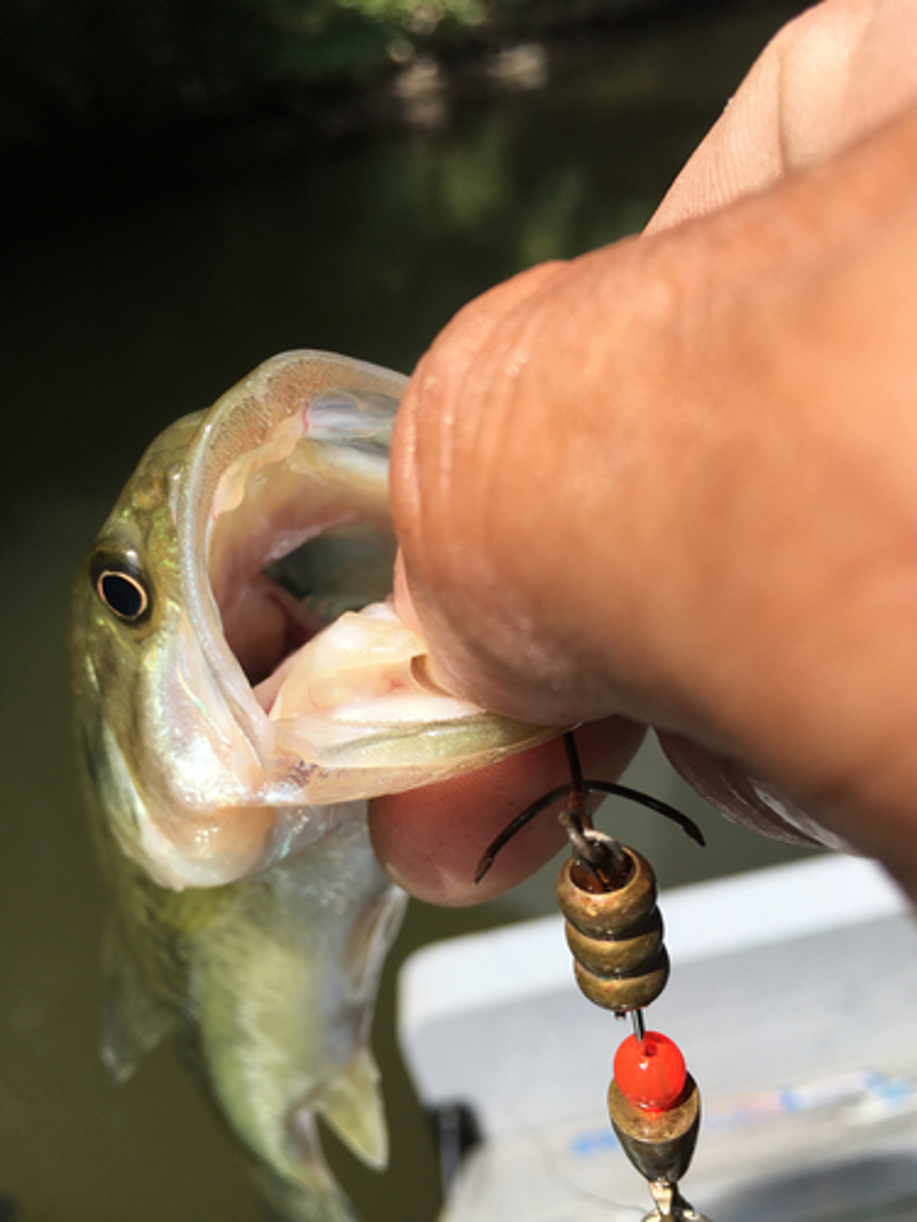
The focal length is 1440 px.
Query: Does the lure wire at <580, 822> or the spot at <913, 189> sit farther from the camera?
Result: The lure wire at <580, 822>.
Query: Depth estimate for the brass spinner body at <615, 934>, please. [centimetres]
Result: About 8.1 cm.
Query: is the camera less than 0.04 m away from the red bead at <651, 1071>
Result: No.
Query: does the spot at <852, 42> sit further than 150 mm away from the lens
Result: No.
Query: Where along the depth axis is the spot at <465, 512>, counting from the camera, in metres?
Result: About 0.072 m.
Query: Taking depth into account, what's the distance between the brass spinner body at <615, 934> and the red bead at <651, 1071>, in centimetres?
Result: About 1.0 cm.
